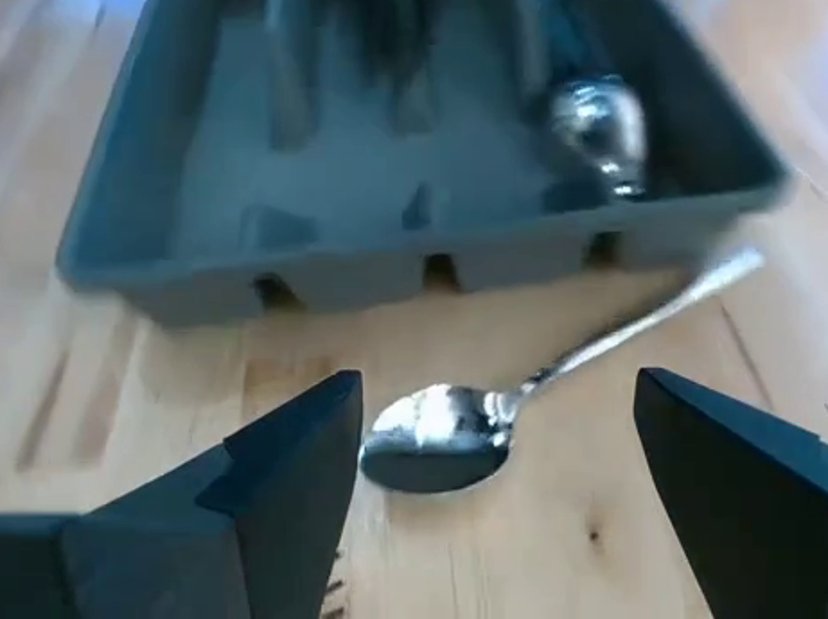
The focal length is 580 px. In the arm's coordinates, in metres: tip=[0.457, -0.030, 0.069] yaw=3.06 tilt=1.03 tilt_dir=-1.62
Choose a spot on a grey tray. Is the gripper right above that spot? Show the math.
Grey tray: at (200, 268)
Spot straight below the gripper: (500, 530)
Error right in the picture ≈ -0.091 m
Error up in the picture ≈ 0.065 m
Picture right, in the arm's axes = (cos(yaw), sin(yaw)) = (cos(3.06), sin(3.06)) = (-0.997, 0.082)
Picture up, in the arm's axes = (-sin(yaw), cos(yaw)) = (-0.082, -0.997)
Move = error right × picture right + error up × picture up = -0.091 × (-0.997, 0.082) + 0.065 × (-0.082, -0.997) = (0.085, -0.072) m
Goal = tip + move = (0.457, -0.030) + (0.085, -0.072) = (0.542, -0.102) m
Length of the move = √(0.085² + (-0.072)²) = 0.111 m
Lined up (within 0.02 m)? 0.111 ≥ 0.02, so no
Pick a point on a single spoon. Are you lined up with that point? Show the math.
Single spoon: at (469, 429)
Spot straight below the gripper: (500, 530)
Error right in the picture ≈ -0.009 m
Error up in the picture ≈ 0.026 m
Picture right, in the arm's axes = (cos(yaw), sin(yaw)) = (cos(3.06), sin(3.06)) = (-0.997, 0.082)
Picture up, in the arm's axes = (-sin(yaw), cos(yaw)) = (-0.082, -0.997)
Move = error right × picture right + error up × picture up = -0.009 × (-0.997, 0.082) + 0.026 × (-0.082, -0.997) = (0.007, -0.027) m
Goal = tip + move = (0.457, -0.030) + (0.007, -0.027) = (0.464, -0.057) m
Length of the move = √(0.007² + (-0.027)²) = 0.028 m
Lined up (within 0.02 m)? 0.028 ≥ 0.02, so no
